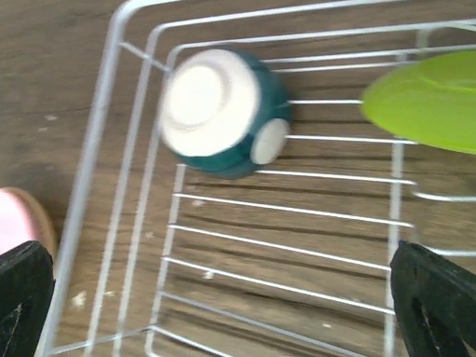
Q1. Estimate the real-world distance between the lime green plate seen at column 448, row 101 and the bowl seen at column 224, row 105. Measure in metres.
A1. 0.144 metres

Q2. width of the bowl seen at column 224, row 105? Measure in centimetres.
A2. 10.8 centimetres

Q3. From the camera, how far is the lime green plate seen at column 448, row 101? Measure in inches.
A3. 7.1 inches

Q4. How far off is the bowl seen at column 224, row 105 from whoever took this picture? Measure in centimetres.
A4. 27.4 centimetres

